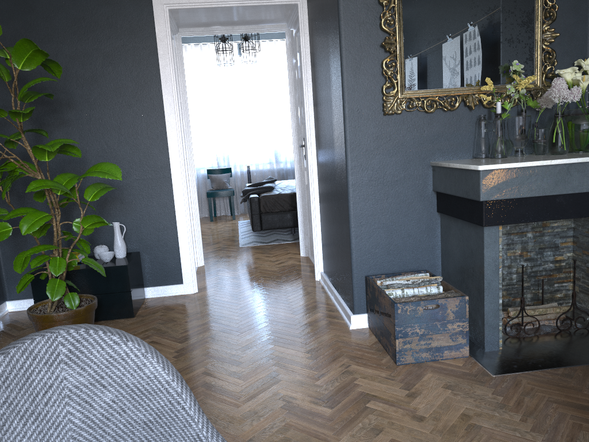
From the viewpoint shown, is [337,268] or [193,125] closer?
[337,268]

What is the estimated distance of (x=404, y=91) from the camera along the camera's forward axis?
2906mm

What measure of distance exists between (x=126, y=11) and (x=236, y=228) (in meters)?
3.78

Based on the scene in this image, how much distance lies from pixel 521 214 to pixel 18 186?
348 centimetres

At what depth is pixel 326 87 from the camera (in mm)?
3370

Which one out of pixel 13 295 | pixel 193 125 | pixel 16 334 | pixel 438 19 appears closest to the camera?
pixel 438 19

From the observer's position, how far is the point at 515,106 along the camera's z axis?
9.92 feet

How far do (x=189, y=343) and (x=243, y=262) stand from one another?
2.03 metres

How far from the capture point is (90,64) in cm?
377

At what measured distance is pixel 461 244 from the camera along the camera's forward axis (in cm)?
282

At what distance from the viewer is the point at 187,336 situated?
3.16 meters

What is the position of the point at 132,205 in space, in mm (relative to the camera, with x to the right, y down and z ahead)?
(-1264, -186, 3967)

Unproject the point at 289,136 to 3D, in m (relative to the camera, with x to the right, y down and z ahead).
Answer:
(-0.09, -1.54, 8.45)

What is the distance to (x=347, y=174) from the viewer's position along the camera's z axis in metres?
2.97

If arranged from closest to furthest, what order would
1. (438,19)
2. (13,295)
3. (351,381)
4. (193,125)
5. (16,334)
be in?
(351,381) → (438,19) → (16,334) → (13,295) → (193,125)

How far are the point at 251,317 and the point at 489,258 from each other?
1.59 metres

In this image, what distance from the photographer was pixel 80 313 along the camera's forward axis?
113 inches

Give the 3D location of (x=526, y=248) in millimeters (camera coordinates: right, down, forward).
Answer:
(1421, 121, 3131)

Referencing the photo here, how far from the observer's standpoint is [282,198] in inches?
234

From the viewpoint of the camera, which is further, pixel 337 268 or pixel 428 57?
pixel 337 268

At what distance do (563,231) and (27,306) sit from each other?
3.88m

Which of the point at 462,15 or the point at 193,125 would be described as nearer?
the point at 462,15

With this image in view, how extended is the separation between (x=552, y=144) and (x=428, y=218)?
0.78 meters
